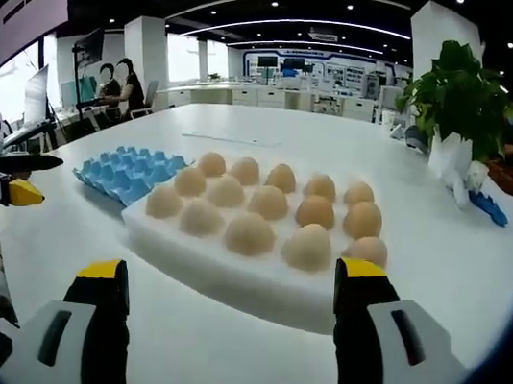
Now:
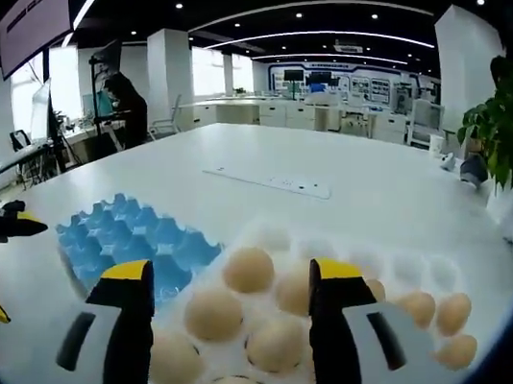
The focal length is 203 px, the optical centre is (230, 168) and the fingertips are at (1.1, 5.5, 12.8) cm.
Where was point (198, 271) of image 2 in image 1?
[180, 169]
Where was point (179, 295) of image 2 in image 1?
[168, 180]
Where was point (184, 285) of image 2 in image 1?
[172, 178]
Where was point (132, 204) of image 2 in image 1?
[131, 149]
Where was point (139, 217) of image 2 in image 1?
[139, 153]
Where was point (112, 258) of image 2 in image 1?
[124, 171]
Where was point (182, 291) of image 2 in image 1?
[171, 177]
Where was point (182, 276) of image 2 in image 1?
[170, 175]
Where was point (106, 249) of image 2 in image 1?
[119, 168]
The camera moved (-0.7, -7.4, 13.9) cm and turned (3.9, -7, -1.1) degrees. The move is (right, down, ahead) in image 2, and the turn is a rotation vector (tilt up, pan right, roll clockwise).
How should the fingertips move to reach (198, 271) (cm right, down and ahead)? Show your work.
Same point in image 1: (180, 169)
Lens distortion: too large to triangulate
Depth ~ 17.2 cm
Right of the camera ~ -3.1 cm
Down from the camera ~ 9.7 cm
Offset = (right, down, depth) - fingertips = (-3.1, 9.7, 17.2) - (1.1, 5.5, 12.8) = (-4.2, 4.2, 4.4) cm
Would closing now pinch that exact spot? no
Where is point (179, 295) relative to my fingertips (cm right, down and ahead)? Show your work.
Same point in image 1: (168, 180)
Lens distortion: too large to triangulate
Depth ~ 14.4 cm
Right of the camera ~ -4.4 cm
Down from the camera ~ 10.8 cm
Offset = (right, down, depth) - fingertips = (-4.4, 10.8, 14.4) - (1.1, 5.5, 12.8) = (-5.5, 5.3, 1.6) cm
Would closing now pinch that exact spot? no
